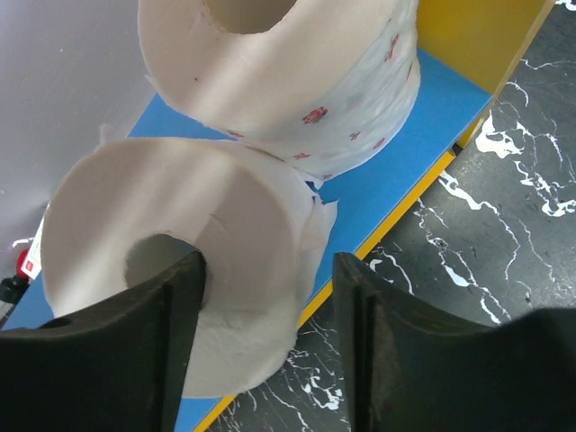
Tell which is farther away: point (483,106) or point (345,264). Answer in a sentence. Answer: The more distant is point (483,106).
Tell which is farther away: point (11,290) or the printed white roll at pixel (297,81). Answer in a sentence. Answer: The more distant is point (11,290).
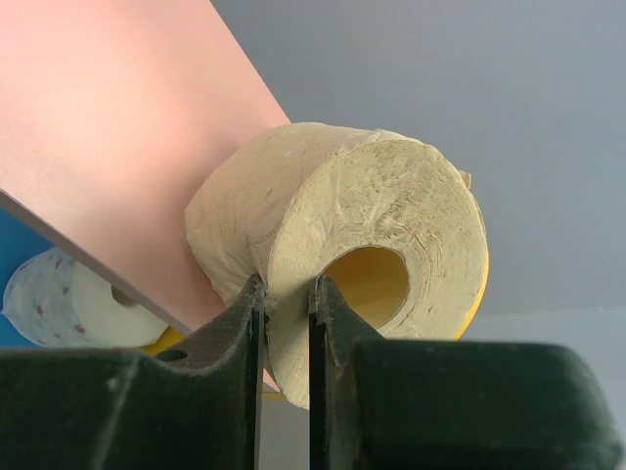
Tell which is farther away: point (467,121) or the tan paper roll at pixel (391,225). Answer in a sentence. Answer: The more distant is point (467,121).
